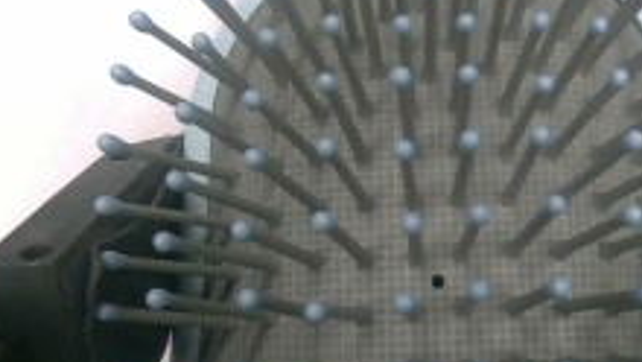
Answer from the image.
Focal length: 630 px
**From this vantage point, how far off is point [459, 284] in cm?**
8.8 centimeters

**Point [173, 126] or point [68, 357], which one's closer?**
Point [68, 357]

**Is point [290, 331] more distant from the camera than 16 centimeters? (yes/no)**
No

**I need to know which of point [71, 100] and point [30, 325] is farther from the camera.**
Point [71, 100]

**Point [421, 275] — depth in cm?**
8.9 centimeters

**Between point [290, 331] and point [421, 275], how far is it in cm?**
2.0 centimeters

